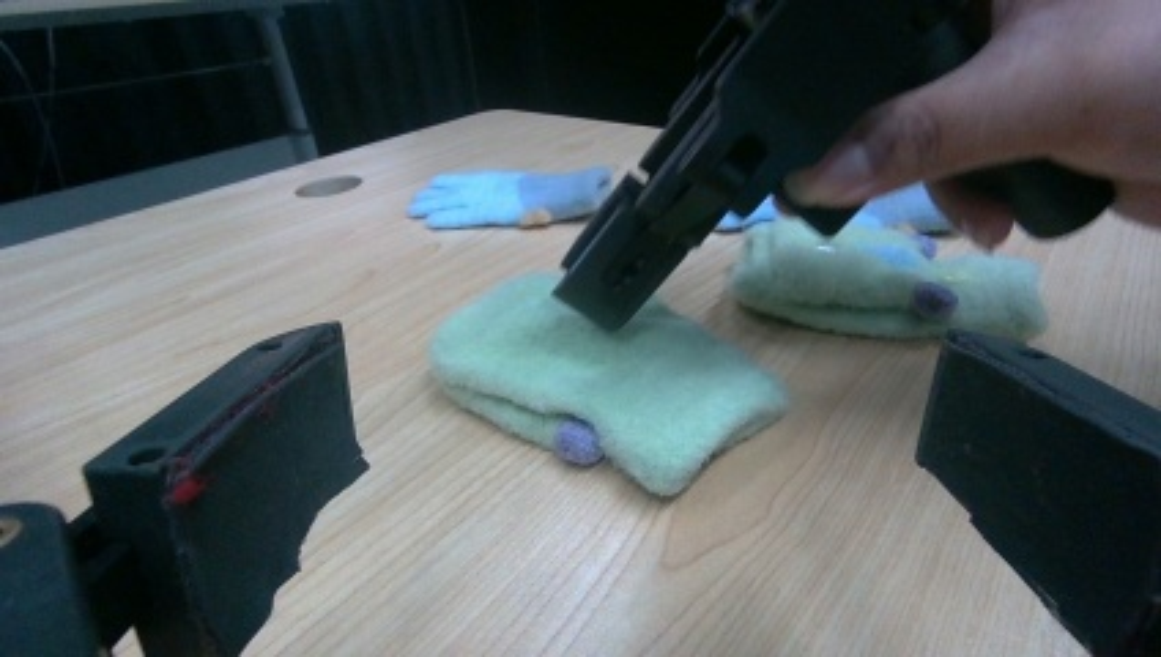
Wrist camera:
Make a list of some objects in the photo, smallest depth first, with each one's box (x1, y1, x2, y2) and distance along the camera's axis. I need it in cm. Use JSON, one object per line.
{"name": "green fuzzy cloth", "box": [430, 274, 789, 495], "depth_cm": 18.2}
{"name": "green fuzzy cloth", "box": [731, 219, 1046, 339], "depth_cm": 22.8}
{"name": "blue glove", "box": [717, 183, 950, 233], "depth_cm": 30.7}
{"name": "blue glove", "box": [408, 167, 613, 230], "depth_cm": 37.6}

